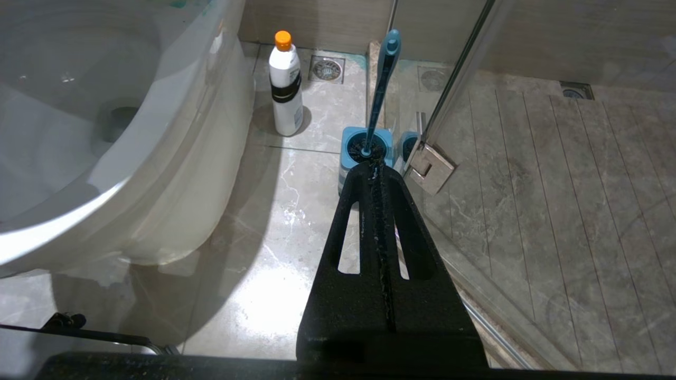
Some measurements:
- The bottle at [285, 61] less wide than 3.5cm?
- no
- Next: the bottle at [285, 61] or the toilet bowl at [128, 79], which is closer to the camera?
- the toilet bowl
